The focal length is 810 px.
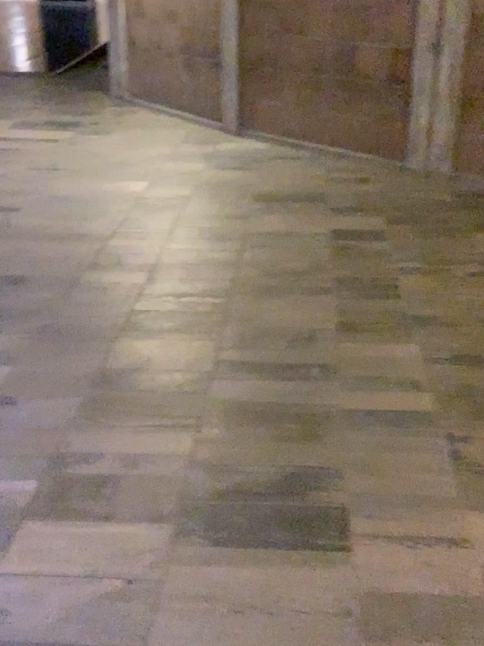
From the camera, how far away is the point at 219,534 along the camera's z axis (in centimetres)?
209

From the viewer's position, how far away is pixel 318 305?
11.2ft

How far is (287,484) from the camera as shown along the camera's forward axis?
7.49 ft

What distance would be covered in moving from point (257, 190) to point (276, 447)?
2670 mm

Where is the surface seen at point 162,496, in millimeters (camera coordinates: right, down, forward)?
(-215, 467, 2233)

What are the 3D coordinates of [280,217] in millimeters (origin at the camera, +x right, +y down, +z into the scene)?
(212, -585, 4474)

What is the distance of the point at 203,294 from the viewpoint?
3515 mm

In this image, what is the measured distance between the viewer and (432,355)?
9.80 feet

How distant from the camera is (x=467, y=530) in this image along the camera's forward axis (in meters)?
2.08

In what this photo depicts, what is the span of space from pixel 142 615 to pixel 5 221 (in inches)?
120

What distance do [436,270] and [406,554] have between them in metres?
1.99

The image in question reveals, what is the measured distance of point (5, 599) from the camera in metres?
1.89

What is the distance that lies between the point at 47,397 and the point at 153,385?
35 centimetres

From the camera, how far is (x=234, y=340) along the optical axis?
312 cm

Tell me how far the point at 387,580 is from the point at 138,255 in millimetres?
2354

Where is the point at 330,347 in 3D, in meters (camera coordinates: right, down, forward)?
(0.33, 0.09, 3.06)

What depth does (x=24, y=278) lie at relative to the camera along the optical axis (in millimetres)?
3703
